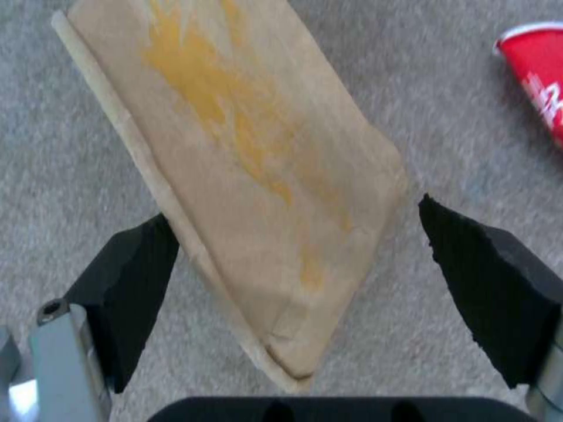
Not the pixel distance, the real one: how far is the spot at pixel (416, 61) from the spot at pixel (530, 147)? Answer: ~9 centimetres
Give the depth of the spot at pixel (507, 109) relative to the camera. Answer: ~20 centimetres
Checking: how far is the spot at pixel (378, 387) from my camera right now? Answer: ~18 centimetres
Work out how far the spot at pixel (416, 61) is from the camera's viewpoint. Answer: ~20 centimetres
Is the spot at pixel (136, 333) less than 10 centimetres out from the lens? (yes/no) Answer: yes
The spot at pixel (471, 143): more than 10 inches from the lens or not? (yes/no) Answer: no
